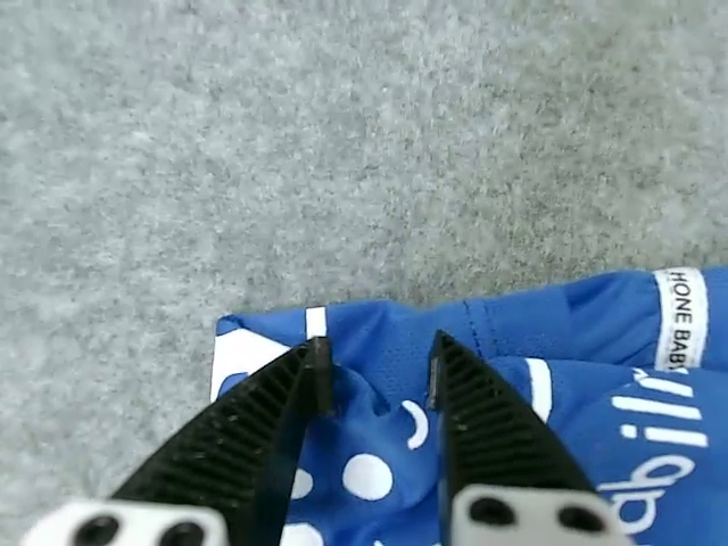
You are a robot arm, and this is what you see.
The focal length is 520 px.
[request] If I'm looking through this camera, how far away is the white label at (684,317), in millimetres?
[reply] 125 millimetres or so.
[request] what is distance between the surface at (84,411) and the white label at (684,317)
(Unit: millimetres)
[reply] About 150 millimetres, straight-line.
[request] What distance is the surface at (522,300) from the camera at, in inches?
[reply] 5.1 inches or so.
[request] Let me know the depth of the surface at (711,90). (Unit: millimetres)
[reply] 148 millimetres, roughly.
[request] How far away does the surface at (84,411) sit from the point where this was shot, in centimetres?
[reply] It's 13.2 centimetres away.
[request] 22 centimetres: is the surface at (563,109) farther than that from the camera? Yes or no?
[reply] No.
